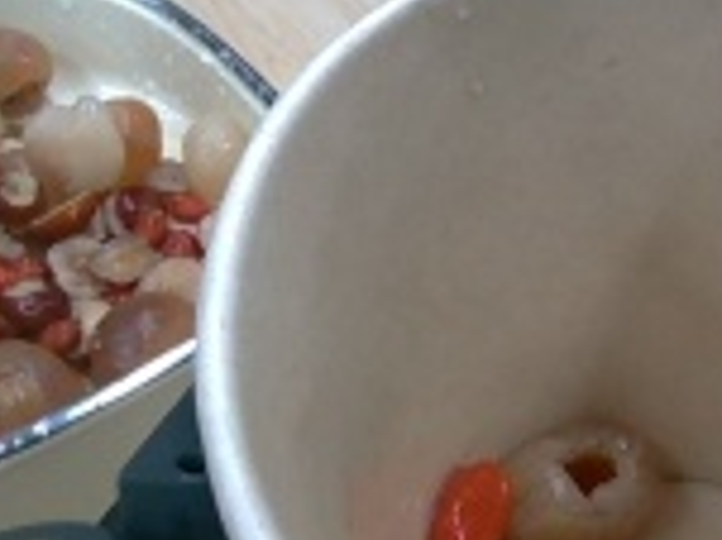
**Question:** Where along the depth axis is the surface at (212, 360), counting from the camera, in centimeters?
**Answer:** About 7.1 centimeters.

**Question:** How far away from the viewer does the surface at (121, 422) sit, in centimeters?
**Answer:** About 21.0 centimeters.

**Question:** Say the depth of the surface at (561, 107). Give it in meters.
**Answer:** About 0.105 meters.

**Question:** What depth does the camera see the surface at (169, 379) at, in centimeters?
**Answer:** About 21.1 centimeters.

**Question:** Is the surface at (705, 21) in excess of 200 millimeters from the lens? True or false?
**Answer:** False.

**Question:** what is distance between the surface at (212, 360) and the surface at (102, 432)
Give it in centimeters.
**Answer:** About 14.5 centimeters.

